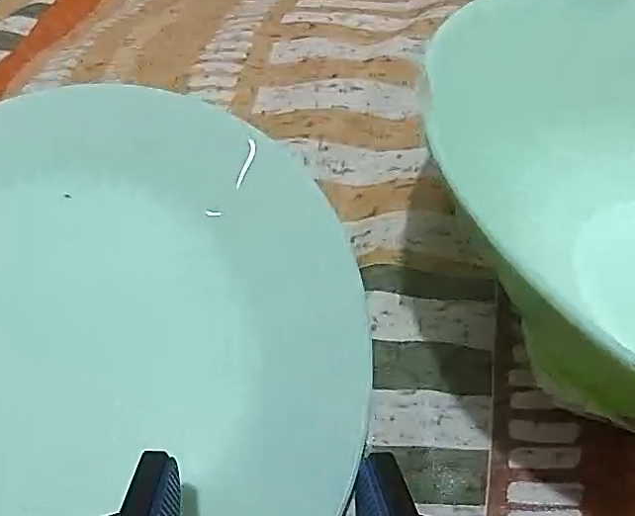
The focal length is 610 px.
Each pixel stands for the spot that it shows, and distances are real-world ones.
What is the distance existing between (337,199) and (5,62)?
159 millimetres

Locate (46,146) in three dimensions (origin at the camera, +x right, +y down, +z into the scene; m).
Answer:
(-0.080, -0.035, 0.170)

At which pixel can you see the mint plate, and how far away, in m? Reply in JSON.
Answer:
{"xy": [60, 343], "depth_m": 0.144}

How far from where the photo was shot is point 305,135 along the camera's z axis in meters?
0.18

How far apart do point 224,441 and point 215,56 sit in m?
0.14

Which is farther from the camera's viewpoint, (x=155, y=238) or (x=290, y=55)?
(x=290, y=55)

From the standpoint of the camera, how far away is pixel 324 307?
13.7 centimetres

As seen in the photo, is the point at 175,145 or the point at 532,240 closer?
the point at 532,240

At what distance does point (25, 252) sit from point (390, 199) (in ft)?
0.34

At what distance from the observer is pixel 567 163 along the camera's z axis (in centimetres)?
14.9

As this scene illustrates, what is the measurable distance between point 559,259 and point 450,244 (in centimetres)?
2.8

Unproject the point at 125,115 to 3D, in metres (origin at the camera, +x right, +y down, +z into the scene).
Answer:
(-0.055, -0.043, 0.170)

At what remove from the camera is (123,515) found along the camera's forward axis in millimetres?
89

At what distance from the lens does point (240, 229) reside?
5.95 inches

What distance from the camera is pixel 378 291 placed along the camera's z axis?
0.483ft

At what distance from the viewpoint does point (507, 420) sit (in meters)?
0.12

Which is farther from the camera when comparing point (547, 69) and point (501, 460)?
point (547, 69)

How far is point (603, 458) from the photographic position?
0.376 feet
